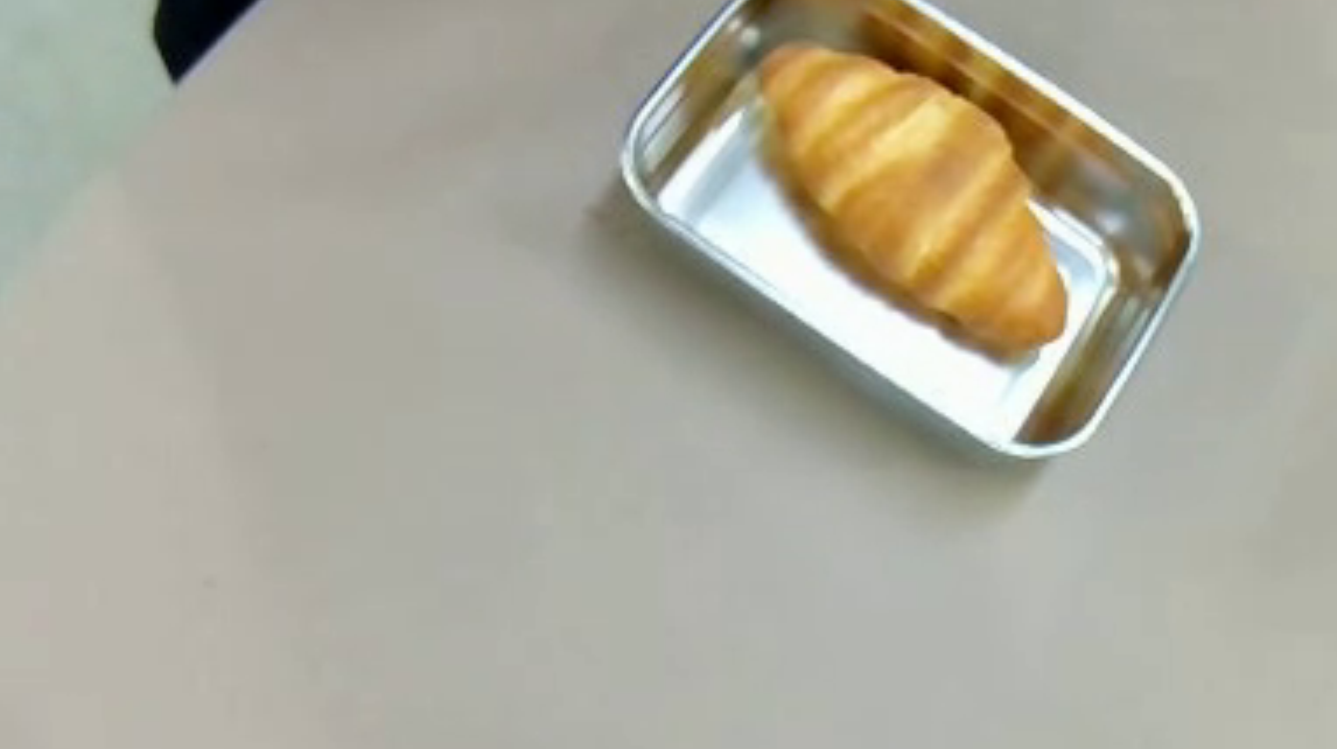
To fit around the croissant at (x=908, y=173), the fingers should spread 7.2 cm.
